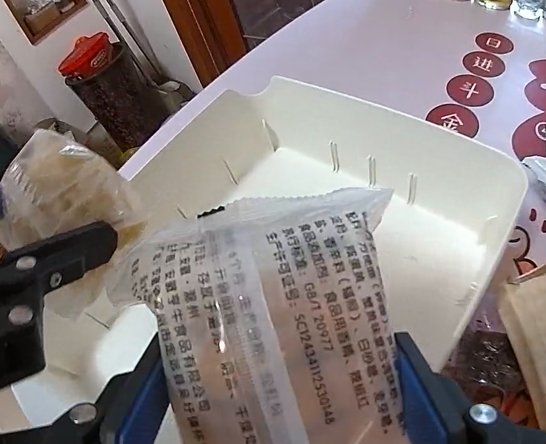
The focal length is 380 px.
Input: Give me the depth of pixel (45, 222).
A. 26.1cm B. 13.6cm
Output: B.
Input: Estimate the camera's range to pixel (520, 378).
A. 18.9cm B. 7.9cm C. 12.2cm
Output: A.
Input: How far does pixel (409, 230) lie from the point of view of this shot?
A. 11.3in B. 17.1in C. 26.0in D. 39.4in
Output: A.
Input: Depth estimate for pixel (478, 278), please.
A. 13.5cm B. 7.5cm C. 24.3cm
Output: C.
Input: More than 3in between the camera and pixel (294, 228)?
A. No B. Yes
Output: B.
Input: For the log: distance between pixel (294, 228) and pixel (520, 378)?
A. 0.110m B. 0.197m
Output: B.
